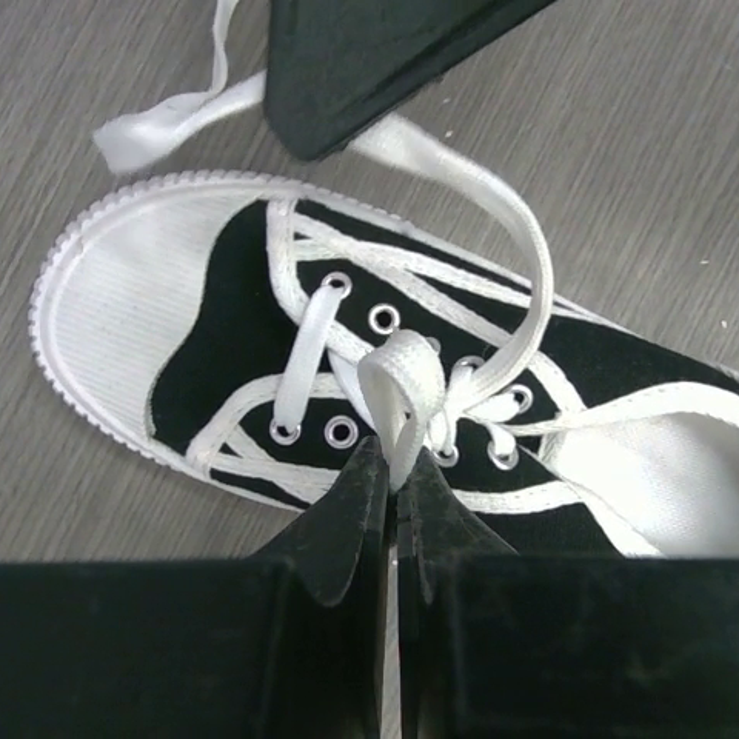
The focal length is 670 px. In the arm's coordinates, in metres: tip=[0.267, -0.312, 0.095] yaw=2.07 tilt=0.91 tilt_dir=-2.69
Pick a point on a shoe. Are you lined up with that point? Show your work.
Shoe: at (196, 308)
Spot straight below the gripper: (377, 432)
Error right in the image ≈ -0.051 m
Error up in the image ≈ 0.037 m
Image right, in the arm's axes = (cos(yaw), sin(yaw)) = (cos(2.07), sin(2.07)) = (-0.479, 0.878)
Image up, in the arm's axes = (-sin(yaw), cos(yaw)) = (-0.878, -0.479)
Move = error right × image right + error up × image up = -0.051 × (-0.479, 0.878) + 0.037 × (-0.878, -0.479) = (-0.008, -0.063) m
New position = tip + move = (0.267, -0.312) + (-0.008, -0.063) = (0.259, -0.375) m
Distance to move = √((-0.008)² + (-0.063)²) = 0.064 m
Lined up (within 0.02 m)? 0.064 ≥ 0.02, so no
